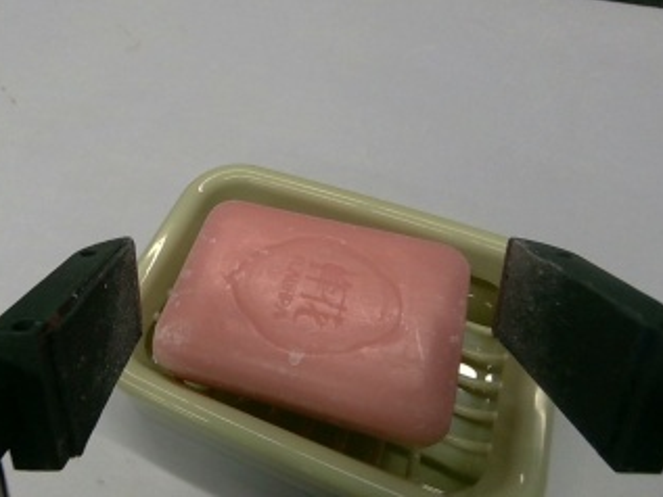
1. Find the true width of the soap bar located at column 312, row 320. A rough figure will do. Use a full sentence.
The estimated width of the soap bar located at column 312, row 320 is 5 cm.
